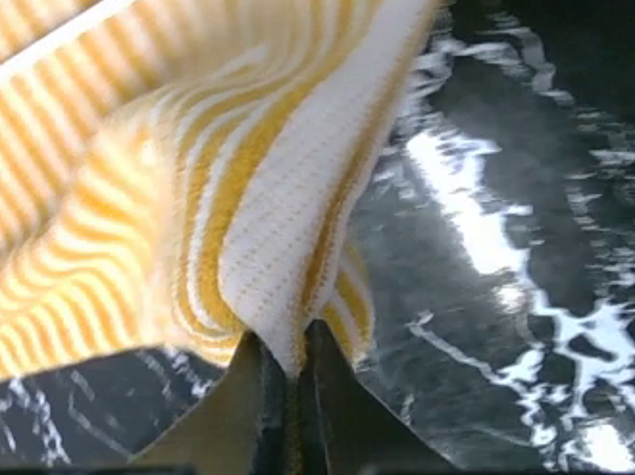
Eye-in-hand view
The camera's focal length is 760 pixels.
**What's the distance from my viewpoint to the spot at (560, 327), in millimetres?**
281

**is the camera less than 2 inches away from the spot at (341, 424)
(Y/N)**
N

